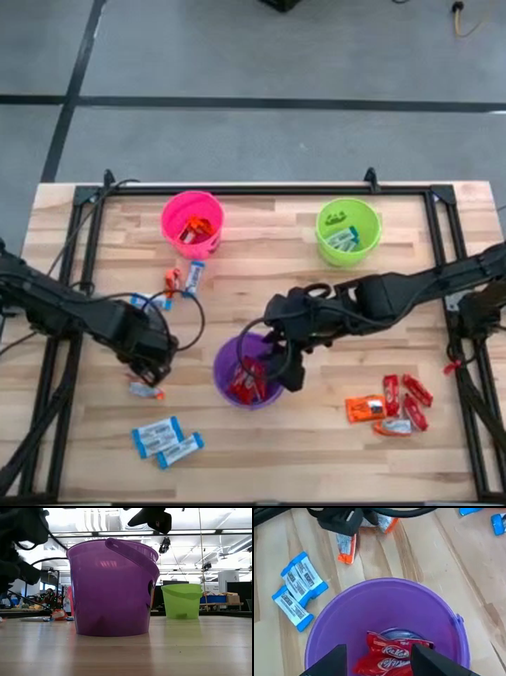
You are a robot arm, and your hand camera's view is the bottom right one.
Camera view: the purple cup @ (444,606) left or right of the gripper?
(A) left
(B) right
(B) right
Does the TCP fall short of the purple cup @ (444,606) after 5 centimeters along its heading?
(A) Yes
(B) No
(A) Yes
